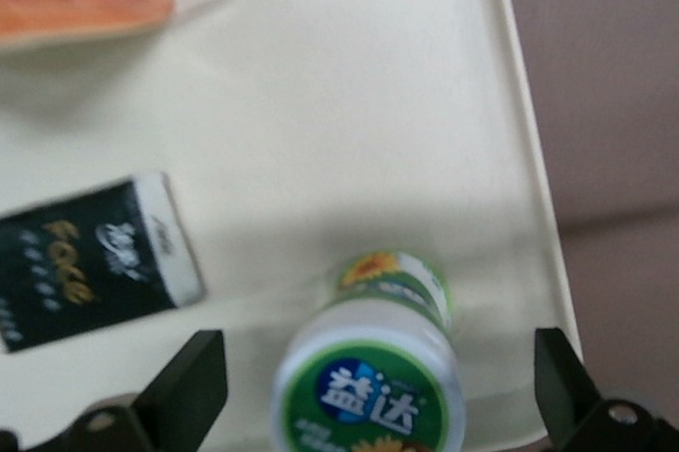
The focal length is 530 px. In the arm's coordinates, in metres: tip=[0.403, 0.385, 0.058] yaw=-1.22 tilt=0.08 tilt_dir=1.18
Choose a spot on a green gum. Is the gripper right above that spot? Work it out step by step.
Green gum: pixel (368, 393)
Going straight down, the gripper lands at: (385, 334)
Offset right in the image ≈ -0.002 m
Offset up in the image ≈ -0.010 m
Image right, in the arm's axes = (cos(yaw), sin(yaw)) = (cos(-1.22), sin(-1.22)) = (0.344, -0.939)
Image up, in the arm's axes = (-sin(yaw), cos(yaw)) = (0.939, 0.344)
Move = offset right * image right + offset up * image up = -0.002 * (0.344, -0.939) + (-0.010) * (0.939, 0.344) = (-0.010, -0.002) m
Goal = tip + move = (0.403, 0.385) + (-0.010, -0.002) = (0.393, 0.383) m
Length of the move = sqrt((-0.010)^2 + (-0.002)^2) = 0.010 m
Lined up (within 0.02 m)? 0.010 < 0.02, so yes
